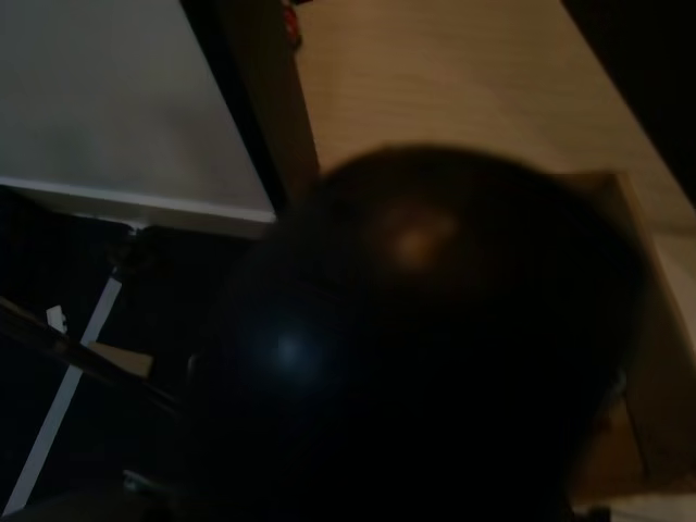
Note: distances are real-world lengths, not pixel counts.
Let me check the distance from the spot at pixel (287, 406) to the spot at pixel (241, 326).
My estimate is 0.8 in.
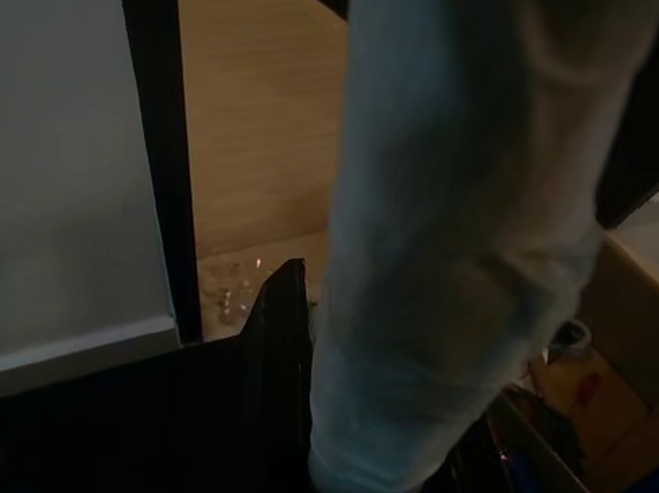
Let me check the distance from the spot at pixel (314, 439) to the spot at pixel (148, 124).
My estimate is 16.4 in.
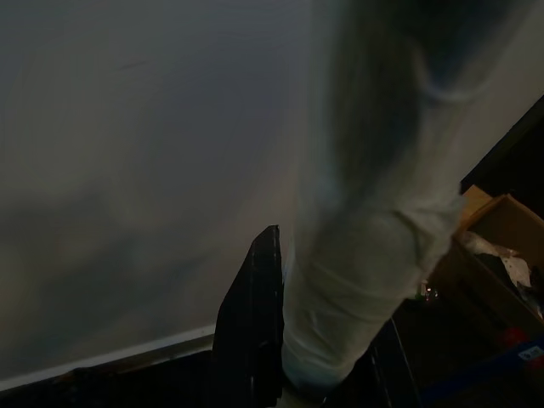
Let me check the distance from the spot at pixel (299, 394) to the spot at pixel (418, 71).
My estimate is 2.3 in.
